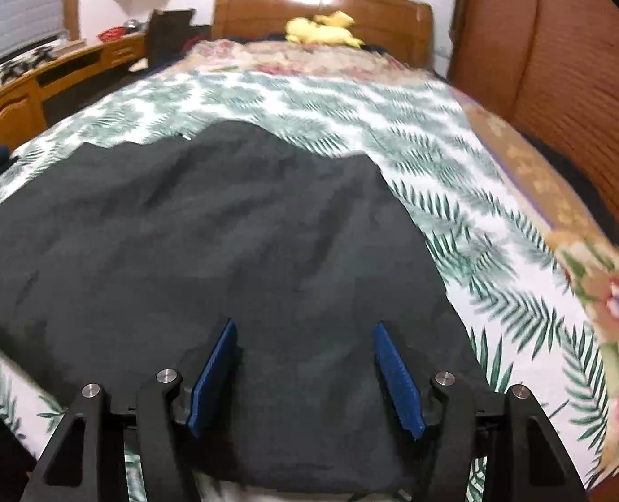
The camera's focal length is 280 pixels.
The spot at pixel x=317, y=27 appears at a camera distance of 48.5 inches.
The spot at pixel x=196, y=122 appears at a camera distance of 17.4 inches.
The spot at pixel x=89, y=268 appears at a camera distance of 5.5 inches.
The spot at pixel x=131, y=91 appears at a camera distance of 27.1 inches.
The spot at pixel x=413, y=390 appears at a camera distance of 2.7 inches.
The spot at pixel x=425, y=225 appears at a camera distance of 10.7 inches.
